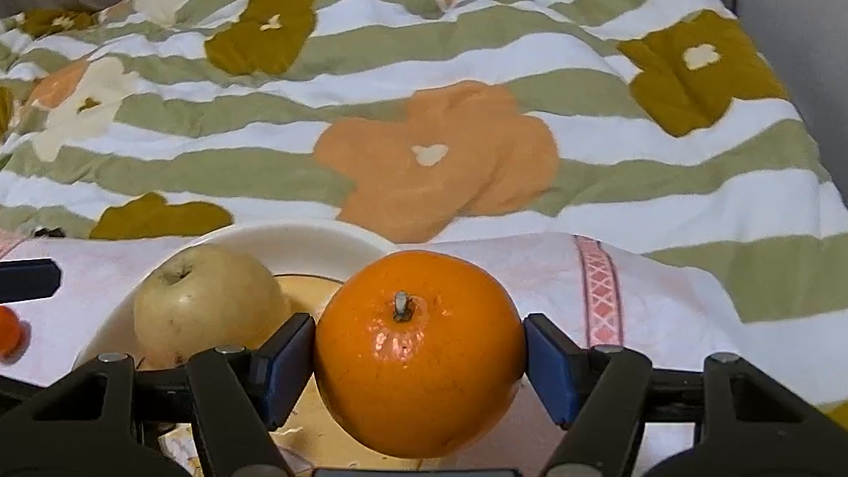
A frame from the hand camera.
Q1. I'd like the distance from the camera to the large yellow apple.
A1. ~20.5 cm

Q2. Measure the width of the orange at (420, 345) from the image.
A2. ~5.2 cm

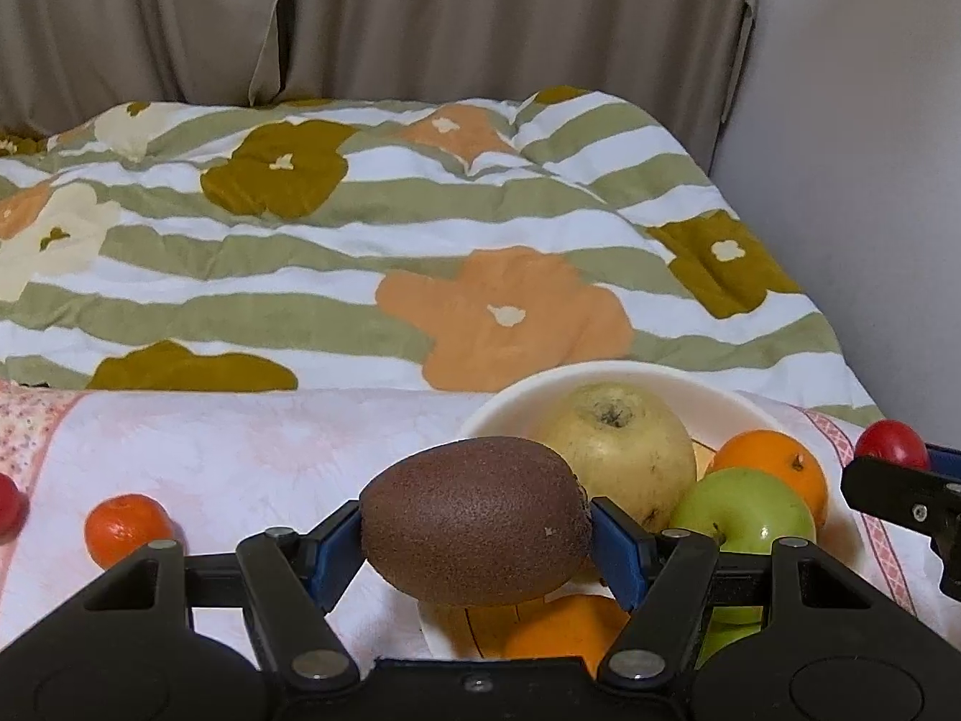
Q3. I'd like the distance from the camera to the yellow apple at (624, 446).
A3. ~17.9 cm

Q4. Measure the width of the brown kiwi from the image.
A4. ~5.9 cm

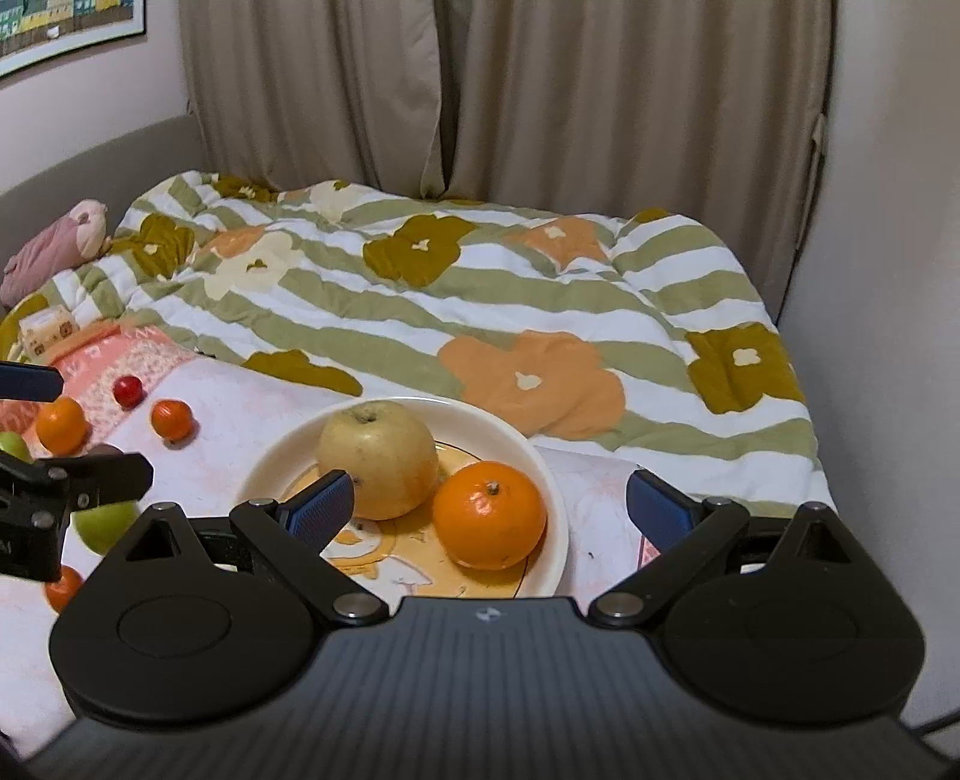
Q5. I'd like the distance from the camera to the orange at (488, 510).
A5. ~21.8 cm

